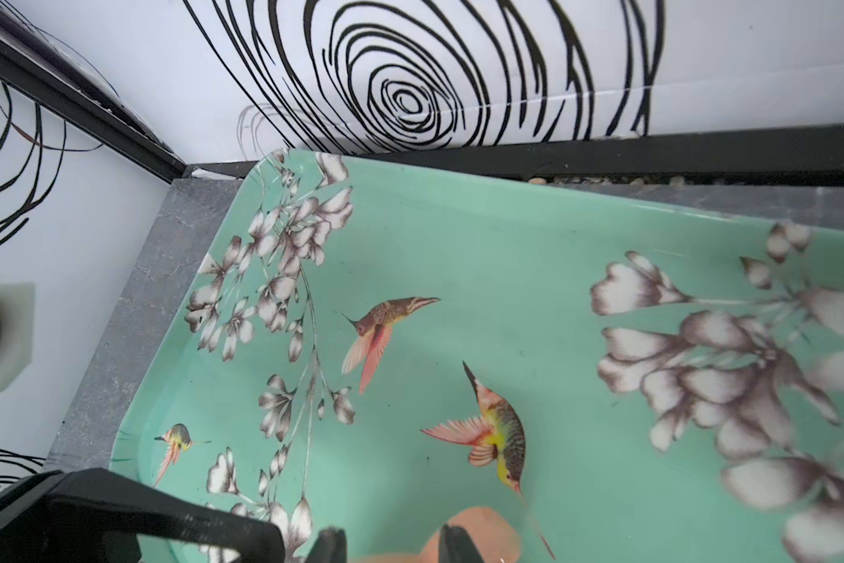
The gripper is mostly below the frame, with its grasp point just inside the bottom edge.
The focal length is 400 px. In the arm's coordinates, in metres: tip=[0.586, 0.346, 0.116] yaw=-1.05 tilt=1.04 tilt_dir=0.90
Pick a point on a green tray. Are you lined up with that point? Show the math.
Green tray: pixel (764, 542)
Where the gripper would land if it went straight down: (512, 543)
Offset right in the image ≈ 0.082 m
Offset up in the image ≈ 0.002 m
Image right, in the arm's axes = (cos(yaw), sin(yaw)) = (cos(-1.05), sin(-1.05)) = (0.498, -0.867)
Image up, in the arm's axes = (-sin(yaw), cos(yaw)) = (0.867, 0.498)
Move = offset right * image right + offset up * image up = 0.082 * (0.498, -0.867) + 0.002 * (0.867, 0.498) = (0.043, -0.070) m
New position = tip + move = (0.586, 0.346) + (0.043, -0.070) = (0.629, 0.276) m
Distance to move = sqrt(0.043^2 + (-0.070)^2) = 0.082 m
Lined up (within 0.02 m)? 0.082 >= 0.02, so no
